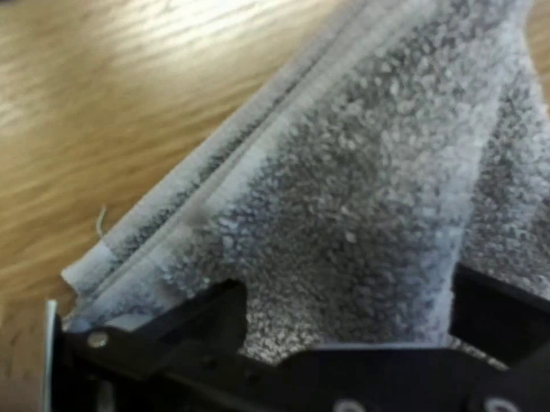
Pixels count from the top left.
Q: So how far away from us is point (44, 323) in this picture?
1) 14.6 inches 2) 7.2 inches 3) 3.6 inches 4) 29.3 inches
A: 3) 3.6 inches
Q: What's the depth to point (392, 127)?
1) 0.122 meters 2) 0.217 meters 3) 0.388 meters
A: 1) 0.122 meters
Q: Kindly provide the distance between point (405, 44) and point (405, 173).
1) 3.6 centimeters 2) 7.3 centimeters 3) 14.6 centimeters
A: 1) 3.6 centimeters
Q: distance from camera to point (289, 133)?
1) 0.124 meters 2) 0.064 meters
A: 1) 0.124 meters
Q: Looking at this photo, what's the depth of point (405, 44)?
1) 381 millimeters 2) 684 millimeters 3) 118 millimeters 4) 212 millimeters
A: 3) 118 millimeters
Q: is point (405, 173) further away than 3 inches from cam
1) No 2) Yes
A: 2) Yes
